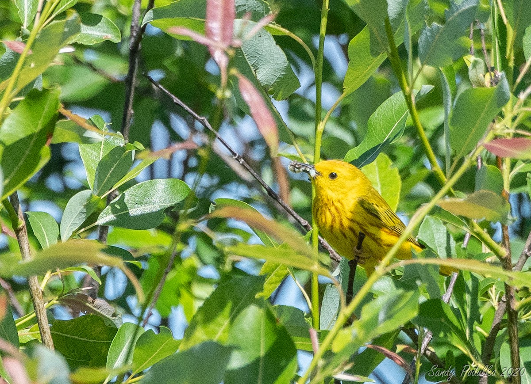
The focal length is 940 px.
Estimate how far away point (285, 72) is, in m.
0.724
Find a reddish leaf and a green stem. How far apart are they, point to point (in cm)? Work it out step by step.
Reddish leaf: at (259, 113), depth: about 46.0 cm
Green stem: at (412, 105), depth: about 58.3 cm
Gap in the image plane: about 9.5 cm
Depth gap = 58.3 - 46.0 = 12.3 cm
Straight-line distance = sqrt(gap in the image plane^2 + depth gap^2) = sqrt(9.5^2 + 12.3^2) = 15.5 cm
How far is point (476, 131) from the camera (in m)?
0.557
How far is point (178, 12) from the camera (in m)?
0.682
